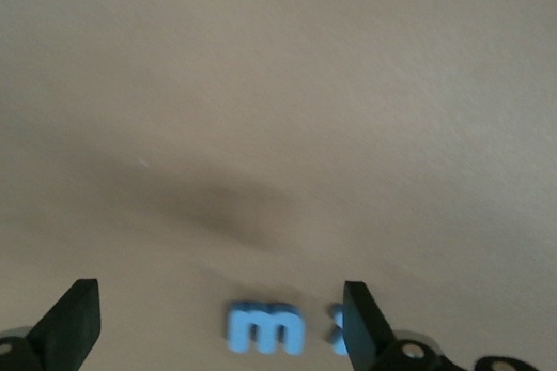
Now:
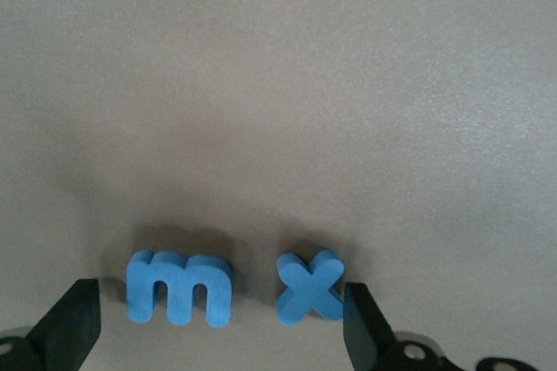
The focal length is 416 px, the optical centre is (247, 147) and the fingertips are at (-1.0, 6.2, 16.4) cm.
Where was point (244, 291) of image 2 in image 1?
[311, 329]
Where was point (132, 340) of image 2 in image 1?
[230, 365]
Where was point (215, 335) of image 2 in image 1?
[290, 360]
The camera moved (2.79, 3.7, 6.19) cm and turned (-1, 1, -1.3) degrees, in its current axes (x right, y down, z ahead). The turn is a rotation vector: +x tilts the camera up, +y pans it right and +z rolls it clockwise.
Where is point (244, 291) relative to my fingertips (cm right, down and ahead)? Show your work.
Match in image 1: (311, 329)
Lens distortion: small
Corrected for the turn = (311, 329) rotated by (1, -1, 1.3) degrees = (299, 321)
Disparity in x = 299 - 244 = 55 px
Pixels from centre = 299 - 247 = 52 px
Depth = (focal length * move right - pixels from centre * move ahead) / disparity = (416 * 2.79 - 52 * 6.19) / 55 = (1160.64 - 321.88) / 55 = 838.76 / 55 = 15.3 cm
Right of the camera = (x - centre x) * depth / focal length = (244 - 247) * 15.3 / 416 = -0.1 cm
Down from the camera = (y - centre y) * depth / focal length = (291 - 147) * 15.3 / 416 = 5.3 cm
Offset = (right, down, depth) - fingertips = (-0.1, 5.3, 15.3) - (-1.0, 6.2, 16.4) = (0.9, -0.9, -1.1) cm
Between the fingers? maybe
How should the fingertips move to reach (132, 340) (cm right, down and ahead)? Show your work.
Match in image 1: (230, 365)
Lens distortion: small
Corrected for the turn = (230, 365) rotated by (1, -1, 1.3) degrees = (218, 356)
Disparity in x = 218 - 132 = 86 px
Pixels from centre = 218 - 247 = -29 px
Depth = (focal length * move right - pixels from centre * move ahead) / disparity = (416 * 2.79 - (-29) * 6.19) / 86 = (1160.64 - (-179.51)) / 86 = 1340.15 / 86 = 15.6 cm
Right of the camera = (x - centre x) * depth / focal length = (132 - 247) * 15.6 / 416 = -4.3 cm
Down from the camera = (y - centre y) * depth / focal length = (340 - 147) * 15.6 / 416 = 7.2 cm
Offset = (right, down, depth) - fingertips = (-4.3, 7.2, 15.6) - (-1.0, 6.2, 16.4) = (-3.3, 1.0, -0.8) cm
Between the fingers? maybe
